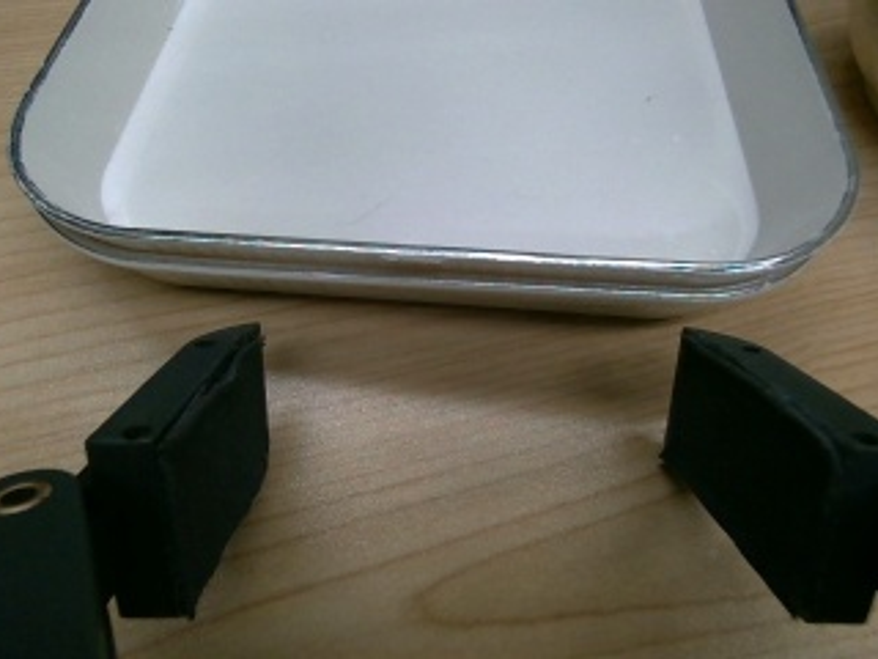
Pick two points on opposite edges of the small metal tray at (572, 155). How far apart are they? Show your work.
Actual size: about 14.7 cm
Edge pixels: (12, 157), (851, 157)
Apparent size = 851 - 12 = 839 px
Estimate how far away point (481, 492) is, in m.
0.101
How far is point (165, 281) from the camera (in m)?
0.112
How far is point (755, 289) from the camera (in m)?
0.097
